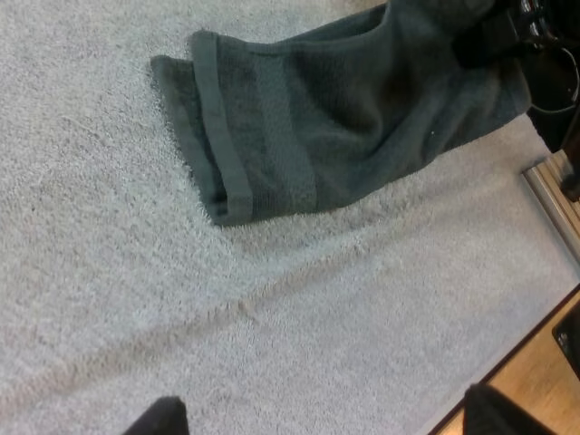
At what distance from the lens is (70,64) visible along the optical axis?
1.042 ft

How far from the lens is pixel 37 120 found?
298 millimetres

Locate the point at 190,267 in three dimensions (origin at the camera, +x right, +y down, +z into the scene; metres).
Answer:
(-0.066, 0.024, 0.318)

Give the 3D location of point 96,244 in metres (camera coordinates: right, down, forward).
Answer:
(-0.111, 0.009, 0.294)

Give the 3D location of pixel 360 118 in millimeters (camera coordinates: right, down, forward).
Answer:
(40, -81, 410)

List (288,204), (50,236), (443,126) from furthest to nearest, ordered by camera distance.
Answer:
(443,126)
(288,204)
(50,236)

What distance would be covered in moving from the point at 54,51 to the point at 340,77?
186 mm

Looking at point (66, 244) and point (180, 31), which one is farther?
point (180, 31)

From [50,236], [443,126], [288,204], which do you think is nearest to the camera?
[50,236]

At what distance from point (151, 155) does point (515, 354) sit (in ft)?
1.036

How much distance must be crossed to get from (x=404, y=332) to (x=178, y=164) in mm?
192

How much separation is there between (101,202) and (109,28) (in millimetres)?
114

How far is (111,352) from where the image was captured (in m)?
0.281

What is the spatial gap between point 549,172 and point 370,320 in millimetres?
272

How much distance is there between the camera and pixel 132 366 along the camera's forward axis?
0.932 feet

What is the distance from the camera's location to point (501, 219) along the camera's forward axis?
0.490 metres

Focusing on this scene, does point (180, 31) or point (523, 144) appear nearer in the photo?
point (180, 31)

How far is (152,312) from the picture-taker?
0.298 metres

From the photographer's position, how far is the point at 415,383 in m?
0.378

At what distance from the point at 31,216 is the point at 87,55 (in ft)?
0.345

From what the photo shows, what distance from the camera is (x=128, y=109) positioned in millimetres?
328

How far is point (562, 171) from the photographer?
545 millimetres

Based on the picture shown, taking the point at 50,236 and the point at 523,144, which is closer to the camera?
the point at 50,236
